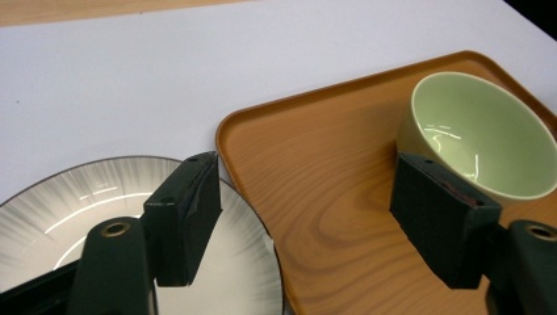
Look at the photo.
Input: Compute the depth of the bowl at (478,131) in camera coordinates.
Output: 0.269 metres
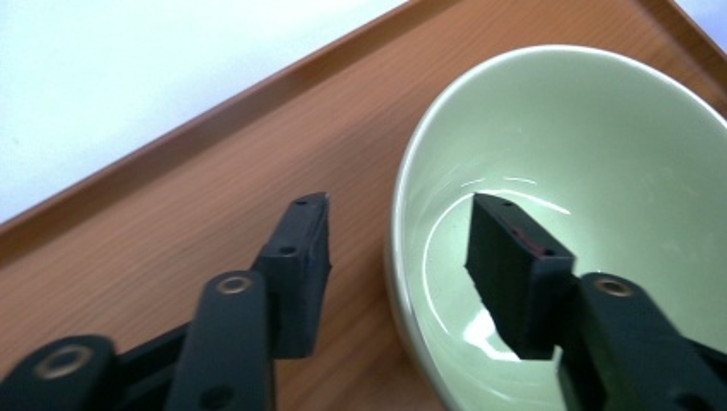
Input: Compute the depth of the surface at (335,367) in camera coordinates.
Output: 0.129 metres
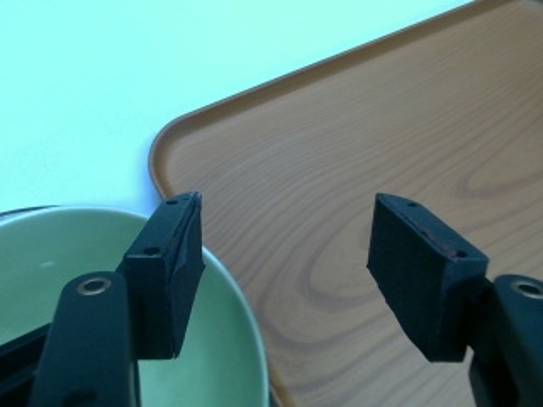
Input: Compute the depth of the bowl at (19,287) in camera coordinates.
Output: 0.140 metres
